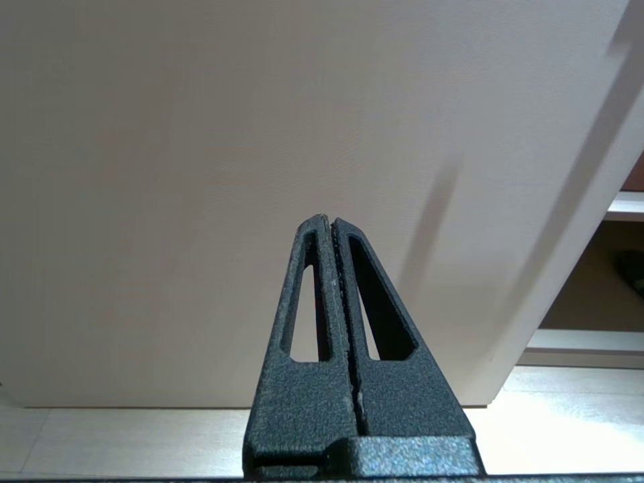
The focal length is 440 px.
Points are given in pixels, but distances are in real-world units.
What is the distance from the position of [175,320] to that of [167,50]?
40.3cm

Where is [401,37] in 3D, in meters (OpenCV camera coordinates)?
(0.077, -0.198, 0.434)

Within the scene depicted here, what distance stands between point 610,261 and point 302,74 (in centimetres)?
108.1

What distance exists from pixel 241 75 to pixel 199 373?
0.529 meters

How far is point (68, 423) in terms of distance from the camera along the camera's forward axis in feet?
2.596

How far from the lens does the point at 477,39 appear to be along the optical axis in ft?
1.447

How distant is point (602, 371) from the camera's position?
1002 mm

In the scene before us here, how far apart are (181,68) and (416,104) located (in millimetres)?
247

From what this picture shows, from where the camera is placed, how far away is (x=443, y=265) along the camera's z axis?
63.7 cm

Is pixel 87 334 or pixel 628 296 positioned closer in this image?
pixel 87 334

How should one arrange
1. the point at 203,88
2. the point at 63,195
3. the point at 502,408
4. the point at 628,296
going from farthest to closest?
the point at 628,296, the point at 502,408, the point at 63,195, the point at 203,88

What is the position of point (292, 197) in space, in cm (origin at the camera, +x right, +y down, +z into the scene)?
(-3.7, -5.4, 54.0)

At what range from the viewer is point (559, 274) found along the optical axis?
66.9cm

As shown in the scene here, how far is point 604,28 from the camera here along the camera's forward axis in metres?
0.447

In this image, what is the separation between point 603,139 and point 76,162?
60.9 cm

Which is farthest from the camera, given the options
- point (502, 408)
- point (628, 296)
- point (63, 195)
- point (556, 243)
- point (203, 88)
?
point (628, 296)

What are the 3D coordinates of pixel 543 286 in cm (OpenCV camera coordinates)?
(33.3, 6.8, 68.4)

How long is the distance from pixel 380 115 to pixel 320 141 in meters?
0.071

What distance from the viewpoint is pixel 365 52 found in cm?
43.9

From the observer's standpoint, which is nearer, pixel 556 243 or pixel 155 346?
pixel 556 243

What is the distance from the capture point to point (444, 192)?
0.556 meters

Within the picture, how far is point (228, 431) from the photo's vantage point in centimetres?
80.3

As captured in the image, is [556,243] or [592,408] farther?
[592,408]
